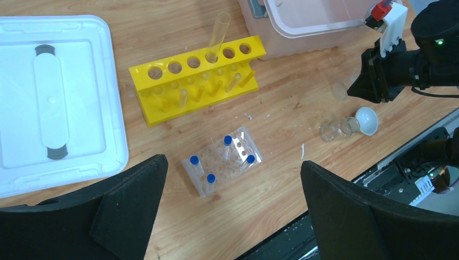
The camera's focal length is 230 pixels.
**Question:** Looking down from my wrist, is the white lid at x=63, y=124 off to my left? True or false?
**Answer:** true

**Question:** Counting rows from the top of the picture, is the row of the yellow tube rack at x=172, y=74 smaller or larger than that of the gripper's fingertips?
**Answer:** smaller

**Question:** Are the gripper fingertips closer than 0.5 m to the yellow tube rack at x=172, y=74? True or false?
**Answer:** true

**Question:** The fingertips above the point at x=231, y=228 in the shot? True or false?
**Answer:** true

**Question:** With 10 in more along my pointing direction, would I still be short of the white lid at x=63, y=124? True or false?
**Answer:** false

